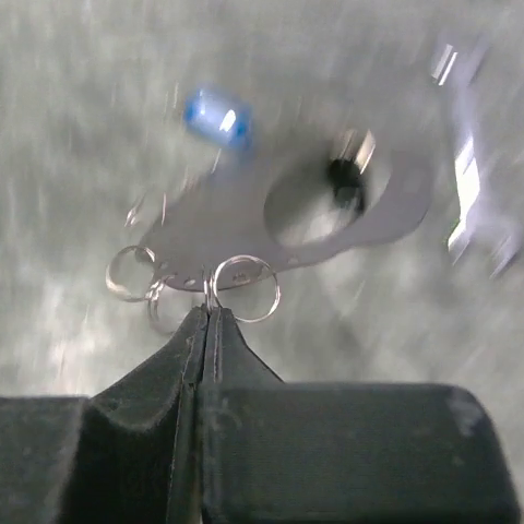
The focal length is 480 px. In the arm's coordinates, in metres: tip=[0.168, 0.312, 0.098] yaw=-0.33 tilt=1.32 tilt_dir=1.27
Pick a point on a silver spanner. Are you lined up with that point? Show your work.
Silver spanner: pixel (487, 228)
Going straight down, the gripper lands at: (240, 382)
Offset right in the image ≈ 0.136 m
Offset up in the image ≈ 0.079 m
Image right, in the arm's axes = (cos(yaw), sin(yaw)) = (cos(-0.33), sin(-0.33)) = (0.946, -0.324)
Image up, in the arm's axes = (-sin(yaw), cos(yaw)) = (0.324, 0.946)
Move = offset right × image right + offset up × image up = 0.136 × (0.946, -0.324) + 0.079 × (0.324, 0.946) = (0.154, 0.031) m
New position = tip + move = (0.168, 0.312) + (0.154, 0.031) = (0.322, 0.343) m
Distance to move = √(0.154² + 0.031²) = 0.157 m
Lined up (within 0.02 m)? 0.157 ≥ 0.02, so no
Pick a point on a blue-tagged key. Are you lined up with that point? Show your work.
Blue-tagged key: pixel (217, 114)
Going straight down, the gripper lands at: (240, 382)
Offset right in the image ≈ -0.013 m
Offset up in the image ≈ 0.171 m
Image right, in the arm's axes = (cos(yaw), sin(yaw)) = (cos(-0.33), sin(-0.33)) = (0.946, -0.324)
Image up, in the arm's axes = (-sin(yaw), cos(yaw)) = (0.324, 0.946)
Move = offset right × image right + offset up × image up = -0.013 × (0.946, -0.324) + 0.171 × (0.324, 0.946) = (0.043, 0.166) m
New position = tip + move = (0.168, 0.312) + (0.043, 0.166) = (0.211, 0.478) m
Distance to move = √(0.043² + 0.166²) = 0.171 m
Lined up (within 0.02 m)? 0.171 ≥ 0.02, so no
